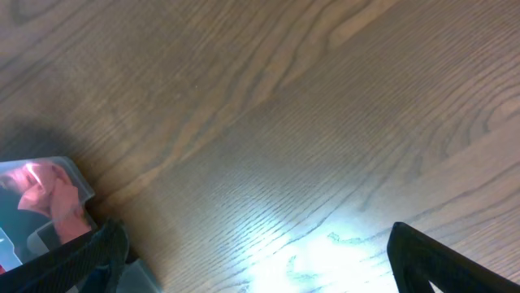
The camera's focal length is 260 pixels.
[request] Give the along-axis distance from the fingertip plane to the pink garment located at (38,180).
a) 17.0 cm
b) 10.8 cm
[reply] a
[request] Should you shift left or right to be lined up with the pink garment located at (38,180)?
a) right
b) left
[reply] b
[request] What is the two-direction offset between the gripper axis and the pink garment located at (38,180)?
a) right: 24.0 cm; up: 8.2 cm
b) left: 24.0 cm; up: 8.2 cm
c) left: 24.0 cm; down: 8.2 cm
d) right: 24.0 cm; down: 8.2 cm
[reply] c
